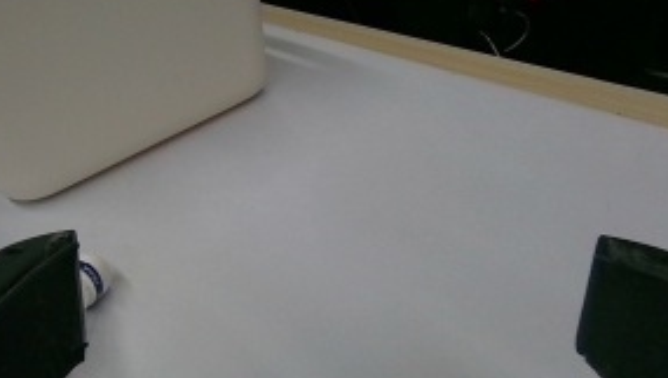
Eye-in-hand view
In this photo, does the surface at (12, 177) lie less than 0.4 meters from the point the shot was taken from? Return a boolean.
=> True
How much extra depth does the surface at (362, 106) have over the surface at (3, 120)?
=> 0.129 meters
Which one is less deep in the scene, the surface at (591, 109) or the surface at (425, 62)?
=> The surface at (591, 109)
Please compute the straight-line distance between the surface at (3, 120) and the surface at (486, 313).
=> 0.300 meters
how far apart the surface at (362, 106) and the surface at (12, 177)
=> 0.267 meters
